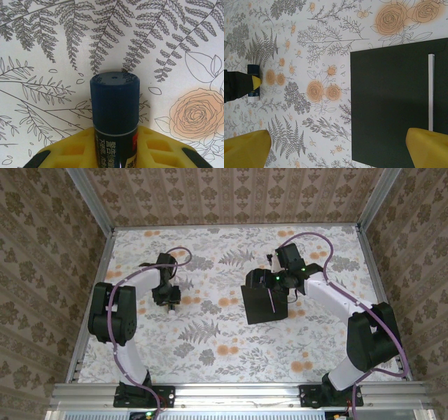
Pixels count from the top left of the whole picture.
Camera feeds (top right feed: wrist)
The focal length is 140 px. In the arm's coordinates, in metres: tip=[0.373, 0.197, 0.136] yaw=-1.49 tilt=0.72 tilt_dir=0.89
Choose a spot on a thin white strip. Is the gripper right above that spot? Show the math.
Thin white strip: at (431, 91)
Spot straight below the gripper: (382, 110)
Gap right in the image ~ 0.058 m
Gap up in the image ~ 0.026 m
Image right, in the arm's axes = (cos(yaw), sin(yaw)) = (cos(-1.49), sin(-1.49)) = (0.081, -0.997)
Image up, in the arm's axes = (-sin(yaw), cos(yaw)) = (0.997, 0.081)
Move = gap right * image right + gap up * image up = 0.058 * (0.081, -0.997) + 0.026 * (0.997, 0.081) = (0.031, -0.056) m
Goal = tip + move = (0.373, 0.197) + (0.031, -0.056) = (0.404, 0.141) m
Distance to move = sqrt(0.031**2 + (-0.056)**2) = 0.064 m
Lined up (within 0.02 m)? 0.064 >= 0.02, so no
